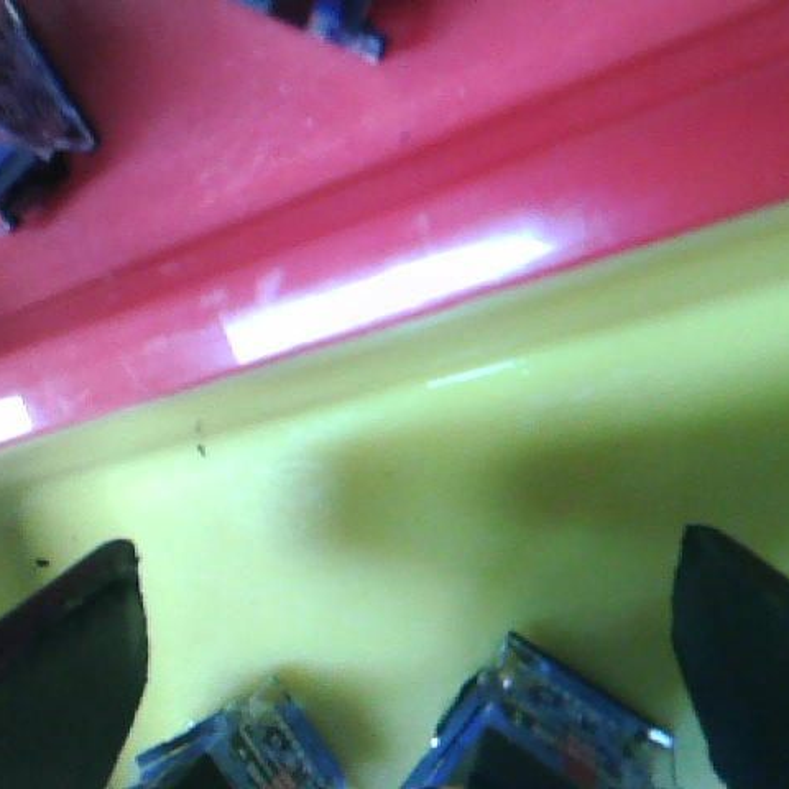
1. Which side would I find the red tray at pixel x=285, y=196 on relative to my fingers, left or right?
Left.
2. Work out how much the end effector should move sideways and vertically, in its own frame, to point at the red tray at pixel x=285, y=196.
0.9 inches left / 2.0 inches up.
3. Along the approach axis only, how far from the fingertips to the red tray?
1.6 inches.
